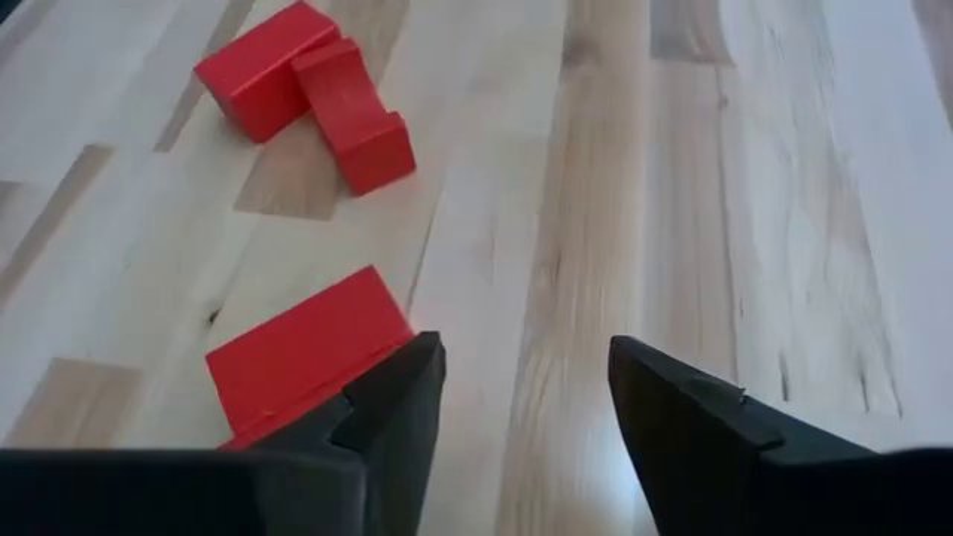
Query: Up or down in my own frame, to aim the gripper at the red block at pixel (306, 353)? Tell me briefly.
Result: Move the gripper down.
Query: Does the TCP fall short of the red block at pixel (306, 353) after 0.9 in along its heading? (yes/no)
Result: Yes.
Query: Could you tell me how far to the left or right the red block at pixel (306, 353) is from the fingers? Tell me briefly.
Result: 2.6 in left.
